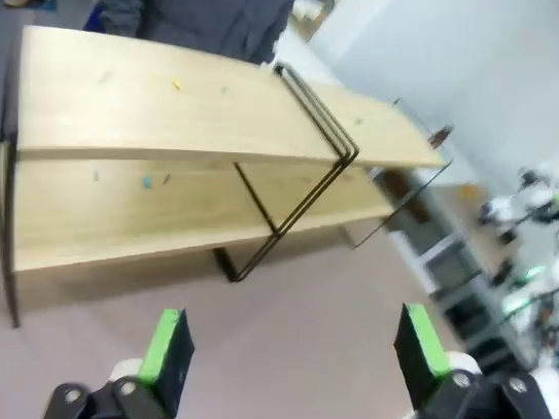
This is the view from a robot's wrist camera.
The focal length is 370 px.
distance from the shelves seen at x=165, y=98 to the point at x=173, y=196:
200 millimetres
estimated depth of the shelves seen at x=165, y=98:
366 millimetres
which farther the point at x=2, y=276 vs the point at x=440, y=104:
the point at x=440, y=104
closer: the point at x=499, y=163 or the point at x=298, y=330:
the point at x=298, y=330
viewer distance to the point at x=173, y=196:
537 millimetres
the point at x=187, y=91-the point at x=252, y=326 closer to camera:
the point at x=187, y=91
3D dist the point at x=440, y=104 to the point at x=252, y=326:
2956 millimetres
